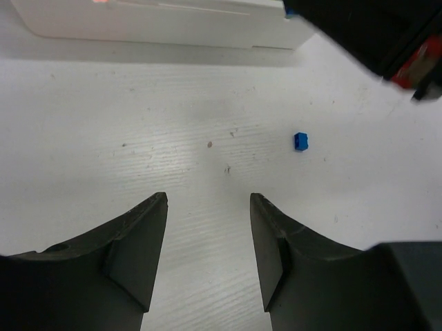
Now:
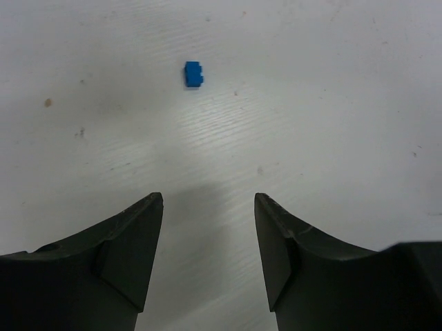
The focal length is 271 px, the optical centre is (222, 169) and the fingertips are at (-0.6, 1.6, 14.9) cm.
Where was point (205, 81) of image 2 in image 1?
[308, 148]
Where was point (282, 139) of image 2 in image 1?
[351, 198]
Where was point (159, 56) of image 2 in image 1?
[279, 124]
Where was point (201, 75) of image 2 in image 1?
[307, 143]
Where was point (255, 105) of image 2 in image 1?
[336, 170]
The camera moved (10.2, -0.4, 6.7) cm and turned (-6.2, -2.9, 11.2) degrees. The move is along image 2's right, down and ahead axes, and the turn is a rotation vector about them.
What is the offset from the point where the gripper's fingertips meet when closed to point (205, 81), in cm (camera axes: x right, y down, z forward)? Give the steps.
Match in image 1: (308, 148)
Lens distortion: small
With the camera's turn undone = (308, 148) rotated by (6.2, 2.9, -11.2) degrees = (316, 99)
Shift in x = 316 − 205 = 111 px
Pixels from centre = 316 − 222 = 94 px
Depth = (focal length × move right − pixels from centre × move ahead) ÷ shift = (271 × 10.2 − 94 × 6.7) ÷ 111 = (2764.2 − 629.8) ÷ 111 = 2134.4 ÷ 111 = 19.2 cm
Right of the camera = (x − centre x) × depth ÷ focal length = (205 − 222) × 19.2 ÷ 271 = -1.2 cm
Down from the camera = (y − centre y) × depth ÷ focal length = (81 − 169) × 19.2 ÷ 271 = -6.2 cm
From the fingertips = (right, down, depth) − fingertips = (-1.2, -6.2, 19.2) − (-0.6, 1.6, 14.9) = (-0.6, -7.8, 4.3) cm
Between the fingers? no
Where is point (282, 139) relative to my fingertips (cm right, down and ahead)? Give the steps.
Match in image 1: (351, 198)
Lens distortion: small
With the camera's turn undone = (351, 198) rotated by (6.2, 2.9, -11.2) degrees = (368, 142)
Shift in x = 368 − 282 = 86 px
Pixels from centre = 368 − 222 = 146 px
Depth = (focal length × move right − pixels from centre × move ahead) ÷ shift = (271 × 10.2 − 146 × 6.7) ÷ 86 = (2764.2 − 978.2) ÷ 86 = 1786 ÷ 86 = 20.8 cm
Right of the camera = (x − centre x) × depth ÷ focal length = (282 − 222) × 20.8 ÷ 271 = 4.6 cm
Down from the camera = (y − centre y) × depth ÷ focal length = (139 − 169) × 20.8 ÷ 271 = -2.3 cm
From the fingertips = (right, down, depth) − fingertips = (4.6, -2.3, 20.8) − (-0.6, 1.6, 14.9) = (5.2, -3.9, 5.9) cm
Between the fingers? no
